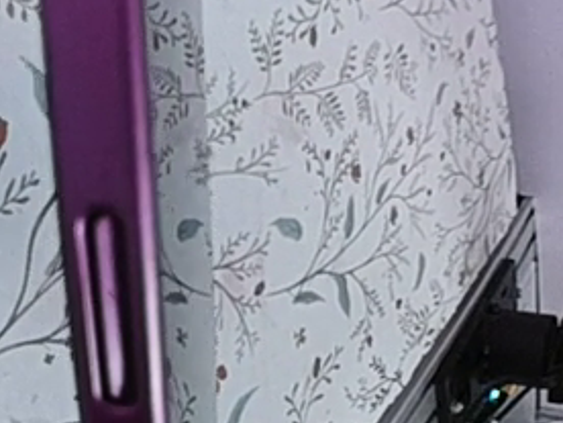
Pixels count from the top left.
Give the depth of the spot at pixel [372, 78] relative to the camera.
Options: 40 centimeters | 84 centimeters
40 centimeters
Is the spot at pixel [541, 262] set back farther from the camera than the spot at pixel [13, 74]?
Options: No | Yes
Yes
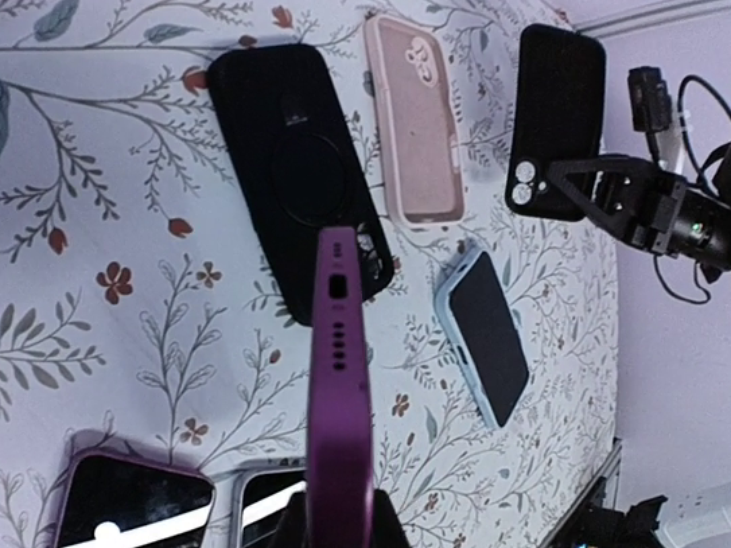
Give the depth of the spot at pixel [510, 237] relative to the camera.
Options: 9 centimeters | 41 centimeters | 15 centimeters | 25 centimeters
41 centimeters
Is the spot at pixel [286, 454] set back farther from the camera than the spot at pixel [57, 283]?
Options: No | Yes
Yes
